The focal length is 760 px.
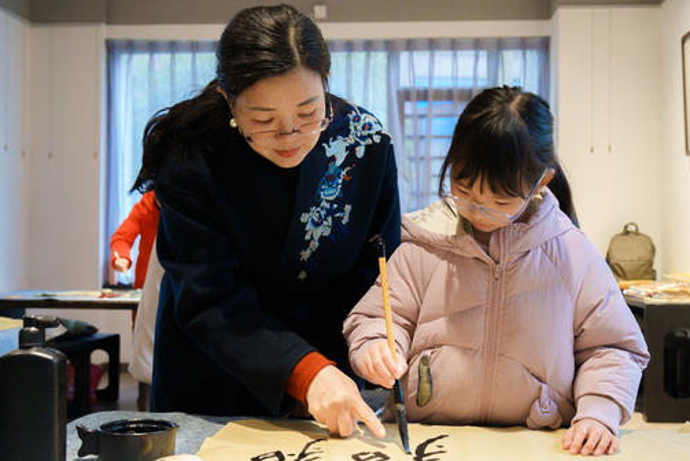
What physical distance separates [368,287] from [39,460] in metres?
0.71

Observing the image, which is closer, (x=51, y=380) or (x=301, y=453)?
(x=51, y=380)

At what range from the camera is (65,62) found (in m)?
5.27

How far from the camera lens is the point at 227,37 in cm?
116

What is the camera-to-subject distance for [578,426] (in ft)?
3.52

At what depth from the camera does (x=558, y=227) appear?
1.25m

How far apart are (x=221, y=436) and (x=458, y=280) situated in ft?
1.49

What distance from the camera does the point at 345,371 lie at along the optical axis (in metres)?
1.43

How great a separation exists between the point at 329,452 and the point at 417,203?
419 centimetres

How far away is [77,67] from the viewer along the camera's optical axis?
17.3 ft

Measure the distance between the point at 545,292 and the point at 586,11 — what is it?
4020mm

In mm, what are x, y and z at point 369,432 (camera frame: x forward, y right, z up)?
(1134, 37, -303)

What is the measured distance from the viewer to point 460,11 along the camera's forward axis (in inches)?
202

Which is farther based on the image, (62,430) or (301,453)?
(301,453)

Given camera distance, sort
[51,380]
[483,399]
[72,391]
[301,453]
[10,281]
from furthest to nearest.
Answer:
1. [10,281]
2. [72,391]
3. [483,399]
4. [301,453]
5. [51,380]

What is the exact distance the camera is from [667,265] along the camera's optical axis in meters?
4.55

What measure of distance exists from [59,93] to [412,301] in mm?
4628

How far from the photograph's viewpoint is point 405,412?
44.8 inches

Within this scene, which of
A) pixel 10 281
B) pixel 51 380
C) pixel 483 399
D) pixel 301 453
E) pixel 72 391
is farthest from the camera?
pixel 10 281

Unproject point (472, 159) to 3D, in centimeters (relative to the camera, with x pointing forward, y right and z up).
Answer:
(118, 20, 11)

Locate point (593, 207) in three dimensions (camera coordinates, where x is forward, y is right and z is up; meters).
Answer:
(4.78, 1.56, 0.14)

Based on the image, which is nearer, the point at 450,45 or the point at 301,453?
the point at 301,453

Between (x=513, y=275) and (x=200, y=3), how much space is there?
4.50 m
